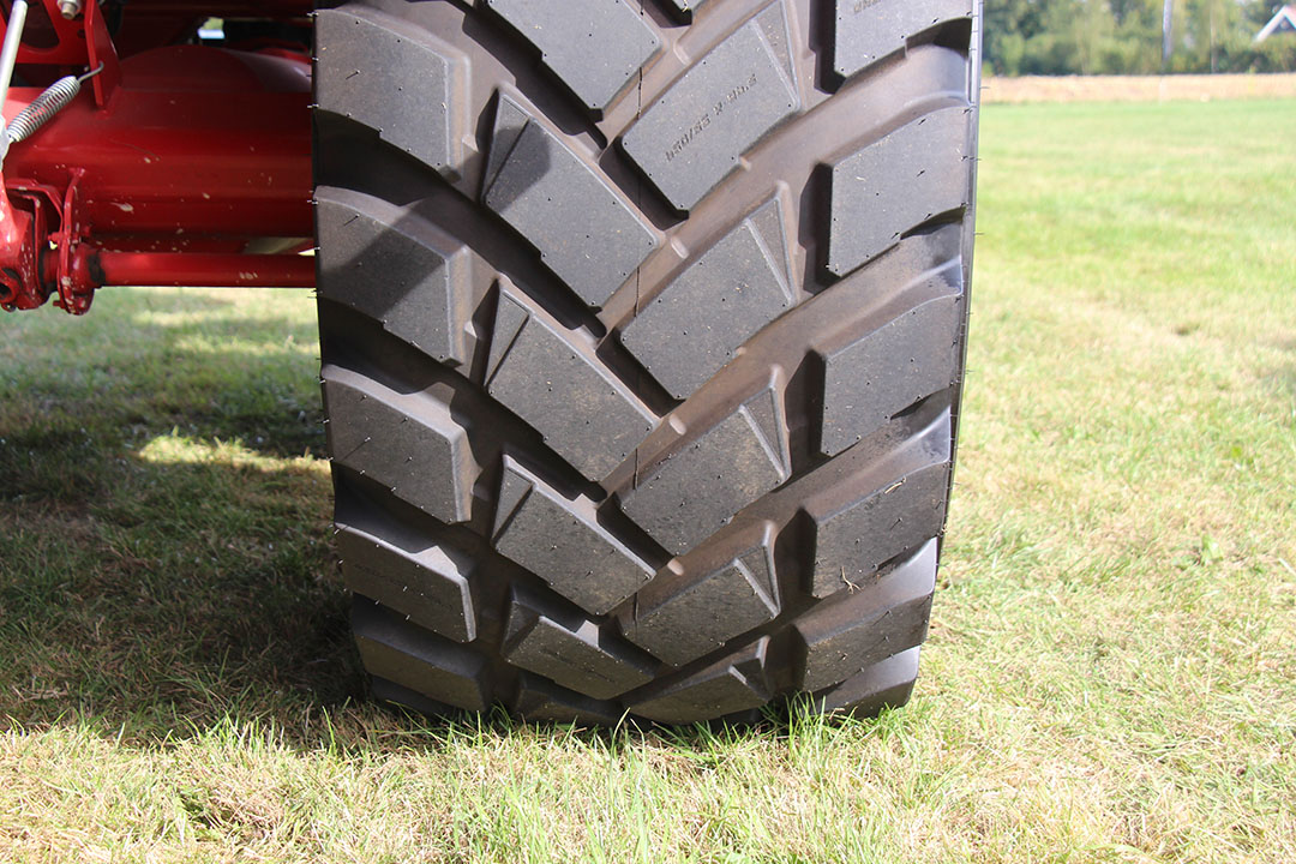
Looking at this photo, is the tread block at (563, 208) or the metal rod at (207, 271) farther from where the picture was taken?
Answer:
the metal rod
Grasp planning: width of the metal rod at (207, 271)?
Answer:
0.04 meters
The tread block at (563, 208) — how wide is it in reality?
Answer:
0.09 meters
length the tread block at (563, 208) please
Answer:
0.19 meters
